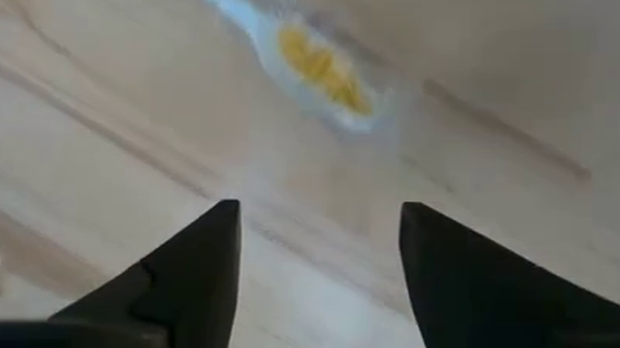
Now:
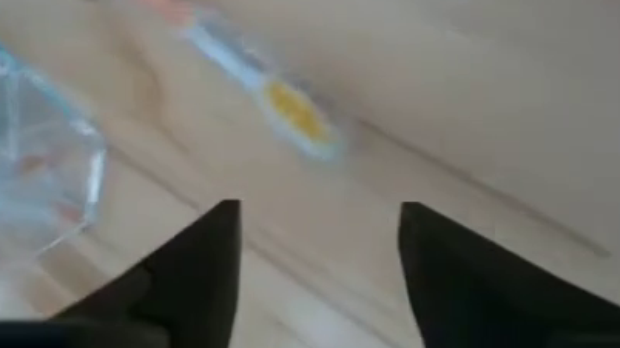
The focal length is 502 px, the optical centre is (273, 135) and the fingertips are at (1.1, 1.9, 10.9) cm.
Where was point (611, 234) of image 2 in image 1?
[600, 155]
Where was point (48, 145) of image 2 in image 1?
out of view
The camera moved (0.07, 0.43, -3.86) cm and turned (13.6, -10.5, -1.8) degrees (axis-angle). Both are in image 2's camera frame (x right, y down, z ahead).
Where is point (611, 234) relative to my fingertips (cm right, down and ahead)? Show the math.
Match in image 1: (600, 155)
Lens distortion: small
With the camera's turn undone = (600, 155) rotated by (-13.6, 10.5, 1.8) degrees = (768, 306)
Shift in x = 768 - 611 = 157 px
Pixels from centre = 768 - 273 = 495 px
Depth = (focal length * move right - pixels from centre * move ahead) / shift = (502 * 0.07 - 495 * (-3.86)) / 157 = (35.14 - (-1910.7)) / 157 = 1945.84 / 157 = 12.4 cm
Right of the camera ≈ 8.5 cm
Down from the camera ≈ 2.5 cm
From the fingertips = (right, down, depth) - fingertips = (8.5, 2.5, 12.4) - (1.1, 1.9, 10.9) = (7.4, 0.6, 1.5) cm
Would closing now pinch that exact spot? no
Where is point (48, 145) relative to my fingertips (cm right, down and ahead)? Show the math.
Match in image 1: out of view, so can't triangulate
Depth ≈ 24.6 cm
Right of the camera = (x - centre x) * depth / focal length = (48 - 273) * 24.6 / 502 = -11.0 cm
Down from the camera = (y - centre y) * depth / focal length = (145 - 135) * 24.6 / 502 = 0.5 cm
From the fingertips = (right, down, depth) - fingertips = (-11.0, 0.5, 24.6) - (1.1, 1.9, 10.9) = (-12.1, -1.4, 13.7) cm
Would closing now pinch that exact spot? no
